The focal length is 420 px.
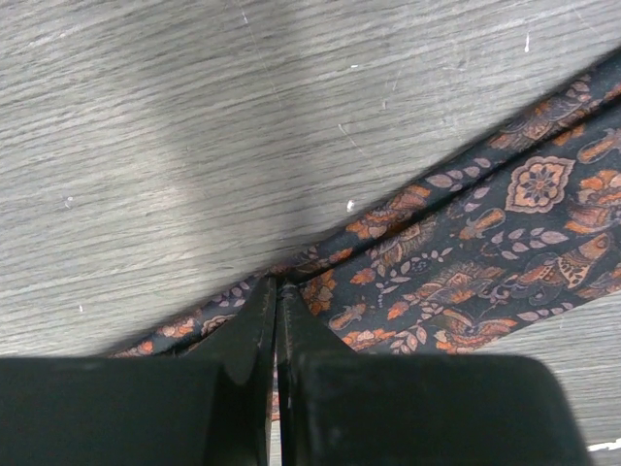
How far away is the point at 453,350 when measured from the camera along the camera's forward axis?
15.4cm

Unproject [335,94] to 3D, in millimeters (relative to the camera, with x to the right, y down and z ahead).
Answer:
(7, -38, 116)

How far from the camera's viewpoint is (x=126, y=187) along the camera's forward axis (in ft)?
0.43

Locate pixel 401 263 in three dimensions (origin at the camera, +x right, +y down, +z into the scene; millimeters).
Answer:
(29, 10, 136)

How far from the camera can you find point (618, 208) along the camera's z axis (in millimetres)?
124

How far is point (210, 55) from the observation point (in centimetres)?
11.1

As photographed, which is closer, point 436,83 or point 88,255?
point 436,83

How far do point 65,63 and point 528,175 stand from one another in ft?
0.44

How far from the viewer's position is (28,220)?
13.9 centimetres

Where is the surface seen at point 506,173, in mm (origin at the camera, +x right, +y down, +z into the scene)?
(55, -17, 121)

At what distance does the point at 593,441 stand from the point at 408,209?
0.15 m

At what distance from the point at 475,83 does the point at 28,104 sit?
0.13 meters

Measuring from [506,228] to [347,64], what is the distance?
0.07 metres

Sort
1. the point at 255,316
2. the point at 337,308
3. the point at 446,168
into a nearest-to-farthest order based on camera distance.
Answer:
the point at 255,316, the point at 446,168, the point at 337,308

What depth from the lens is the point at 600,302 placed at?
14.9cm

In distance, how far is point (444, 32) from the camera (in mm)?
108

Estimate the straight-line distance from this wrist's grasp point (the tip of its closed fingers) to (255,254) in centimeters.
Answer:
1.5

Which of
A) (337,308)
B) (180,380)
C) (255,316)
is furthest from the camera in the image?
(337,308)

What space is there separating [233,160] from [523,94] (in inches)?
3.23

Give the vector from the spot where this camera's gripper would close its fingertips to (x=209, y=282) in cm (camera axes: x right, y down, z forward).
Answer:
(-2.4, -0.2, 0.2)

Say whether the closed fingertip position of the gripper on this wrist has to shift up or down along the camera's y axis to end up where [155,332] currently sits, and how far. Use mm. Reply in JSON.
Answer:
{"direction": "down", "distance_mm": 20}

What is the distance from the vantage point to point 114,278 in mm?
151

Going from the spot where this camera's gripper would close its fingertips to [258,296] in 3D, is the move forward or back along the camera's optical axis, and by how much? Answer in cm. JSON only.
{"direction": "back", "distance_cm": 2.7}

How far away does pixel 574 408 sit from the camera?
177 mm

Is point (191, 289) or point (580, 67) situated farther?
point (191, 289)

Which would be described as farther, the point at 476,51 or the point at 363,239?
the point at 363,239

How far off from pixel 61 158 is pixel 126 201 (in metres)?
0.02
